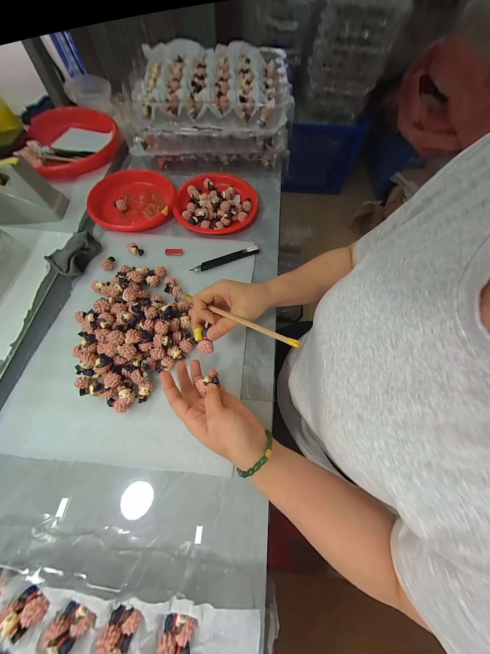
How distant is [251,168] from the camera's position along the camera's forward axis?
51.6 cm

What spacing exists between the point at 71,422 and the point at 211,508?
0.745 feet

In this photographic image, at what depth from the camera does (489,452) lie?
0.400 ft

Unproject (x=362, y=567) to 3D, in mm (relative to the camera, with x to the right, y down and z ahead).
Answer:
(113, 230, 203)

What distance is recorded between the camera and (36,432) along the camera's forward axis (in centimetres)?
29.3

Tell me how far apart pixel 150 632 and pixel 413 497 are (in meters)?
0.277

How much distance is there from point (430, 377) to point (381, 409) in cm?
4.6

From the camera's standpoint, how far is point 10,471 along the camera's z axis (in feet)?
0.928

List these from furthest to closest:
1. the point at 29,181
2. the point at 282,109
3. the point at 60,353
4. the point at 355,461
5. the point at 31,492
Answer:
the point at 282,109
the point at 29,181
the point at 60,353
the point at 31,492
the point at 355,461

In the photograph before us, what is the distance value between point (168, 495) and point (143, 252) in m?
0.402

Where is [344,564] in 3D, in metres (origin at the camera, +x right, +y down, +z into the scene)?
(0.098, 0.234, 0.210)

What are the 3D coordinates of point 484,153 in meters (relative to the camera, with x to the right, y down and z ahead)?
(0.201, -0.145, 0.178)

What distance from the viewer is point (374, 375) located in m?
0.198

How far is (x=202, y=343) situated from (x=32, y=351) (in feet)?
0.973

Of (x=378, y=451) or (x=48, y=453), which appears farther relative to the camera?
(x=48, y=453)

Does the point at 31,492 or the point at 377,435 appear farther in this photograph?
the point at 31,492

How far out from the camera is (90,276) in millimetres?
402

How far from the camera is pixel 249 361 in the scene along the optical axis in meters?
0.346

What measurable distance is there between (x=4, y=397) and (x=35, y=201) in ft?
1.235

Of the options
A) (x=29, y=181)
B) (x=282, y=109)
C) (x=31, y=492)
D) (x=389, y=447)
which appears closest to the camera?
(x=389, y=447)

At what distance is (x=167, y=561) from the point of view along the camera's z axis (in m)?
0.247

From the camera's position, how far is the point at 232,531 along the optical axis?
26.3 centimetres

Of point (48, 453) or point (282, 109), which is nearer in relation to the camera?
point (48, 453)
